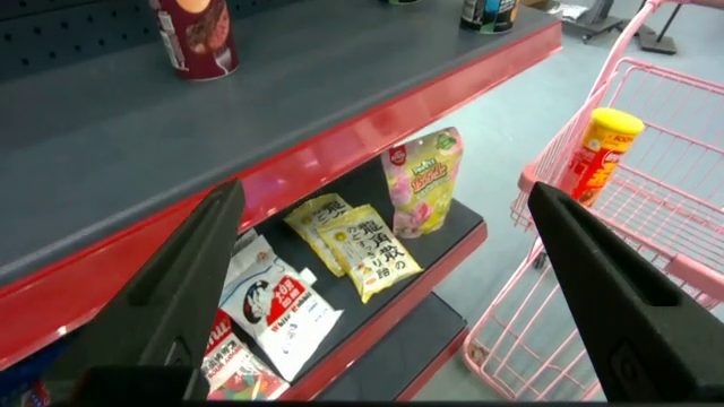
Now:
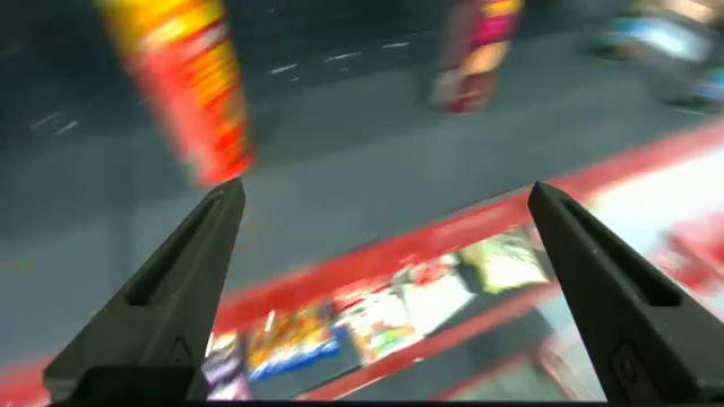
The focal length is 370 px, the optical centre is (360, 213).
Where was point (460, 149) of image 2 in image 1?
[190, 119]
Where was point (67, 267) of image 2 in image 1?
out of view
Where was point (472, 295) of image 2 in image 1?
[340, 313]
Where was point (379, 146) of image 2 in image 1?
[66, 140]
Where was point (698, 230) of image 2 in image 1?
[550, 170]
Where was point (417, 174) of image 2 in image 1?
[112, 163]
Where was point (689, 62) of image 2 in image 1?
out of view
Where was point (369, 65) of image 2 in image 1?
[87, 50]
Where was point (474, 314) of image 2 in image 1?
[349, 335]
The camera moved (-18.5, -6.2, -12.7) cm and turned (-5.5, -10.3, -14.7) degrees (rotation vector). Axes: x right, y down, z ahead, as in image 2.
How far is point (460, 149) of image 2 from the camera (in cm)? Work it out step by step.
In image 1: (190, 119)
Lens distortion: small
Without the rotation = (190, 119) rotated by (5.5, 10.3, 14.7) degrees = (293, 56)
Parallax in x = 293 - 460 = -167 px
Pixels from centre = 293 - 360 = -67 px
Depth = (focal length * move right - pixels from centre * move ahead) / parallax = (370 * (-18.5) - (-67) * (-12.7)) / (-167) = (-6845 - 850.9) / (-167) = -7695.9 / (-167) = 46.1 cm
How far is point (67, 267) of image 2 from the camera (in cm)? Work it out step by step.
In image 1: out of view, so can't triangulate
Depth ~ 35.2 cm
